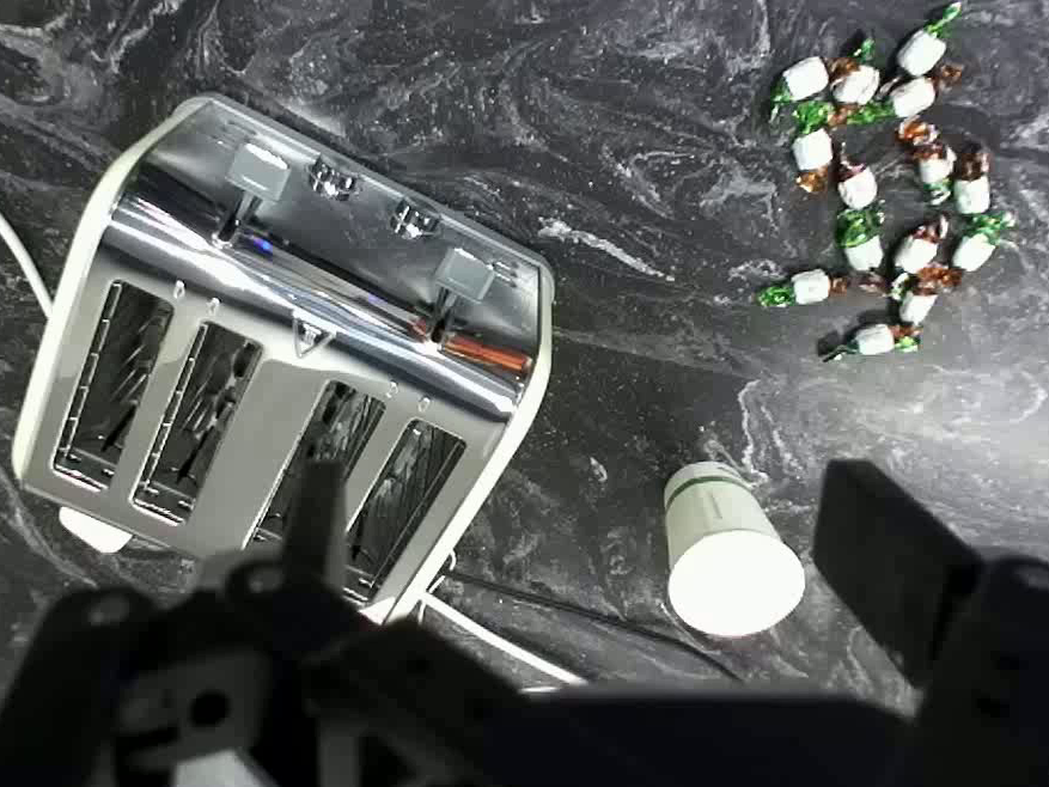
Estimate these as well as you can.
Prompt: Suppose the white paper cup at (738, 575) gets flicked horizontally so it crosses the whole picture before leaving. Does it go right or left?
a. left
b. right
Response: a.

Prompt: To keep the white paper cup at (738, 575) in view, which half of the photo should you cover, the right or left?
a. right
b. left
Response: b.

